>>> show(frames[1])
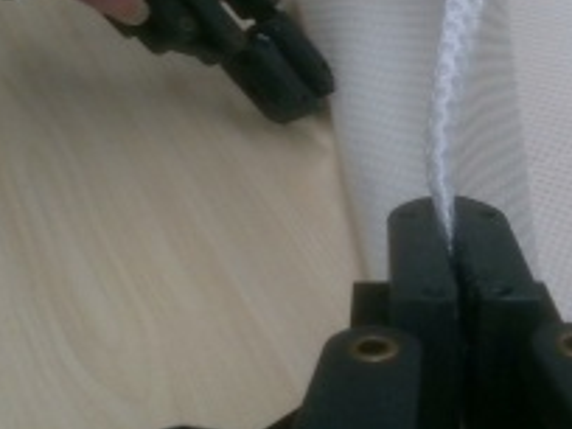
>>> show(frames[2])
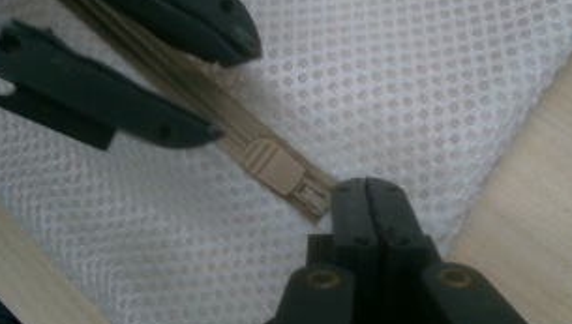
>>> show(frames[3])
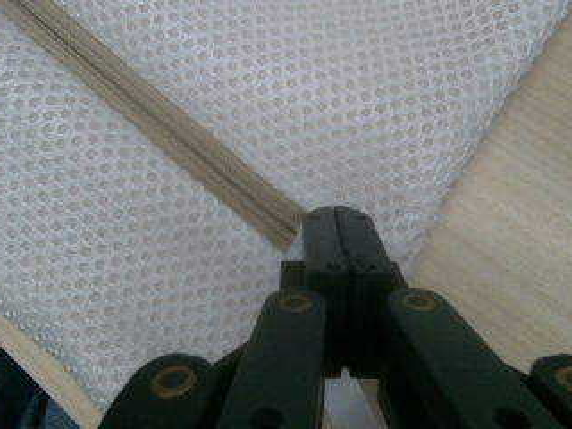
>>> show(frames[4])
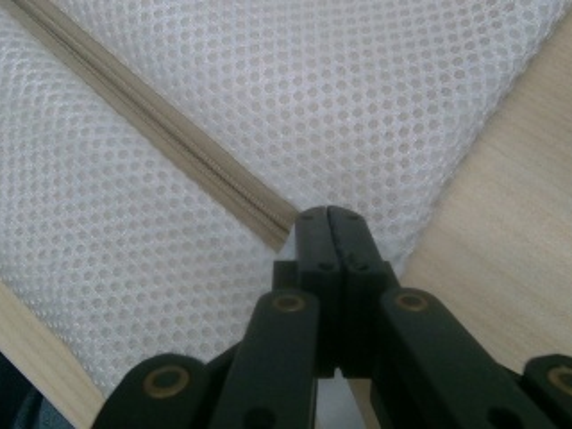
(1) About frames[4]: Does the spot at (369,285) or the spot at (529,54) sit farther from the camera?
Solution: The more distant is the spot at (529,54).
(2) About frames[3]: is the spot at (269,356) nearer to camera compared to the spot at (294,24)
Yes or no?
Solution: Yes
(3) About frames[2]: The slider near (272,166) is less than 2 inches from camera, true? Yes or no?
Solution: No
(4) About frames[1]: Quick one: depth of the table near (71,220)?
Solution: Roughly 10.3 inches from the viewpoint.
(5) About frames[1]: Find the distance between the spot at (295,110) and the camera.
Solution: Looks like 10.2 inches.
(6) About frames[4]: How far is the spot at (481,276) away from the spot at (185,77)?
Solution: About 4.2 inches.
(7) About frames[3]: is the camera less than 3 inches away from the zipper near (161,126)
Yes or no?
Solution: No
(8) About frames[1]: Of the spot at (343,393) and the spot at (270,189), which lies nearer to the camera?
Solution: The spot at (343,393) is nearer the lens.
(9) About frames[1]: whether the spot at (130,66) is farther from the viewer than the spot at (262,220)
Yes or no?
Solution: Yes
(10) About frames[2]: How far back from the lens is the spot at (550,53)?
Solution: The depth is 4.0 inches.
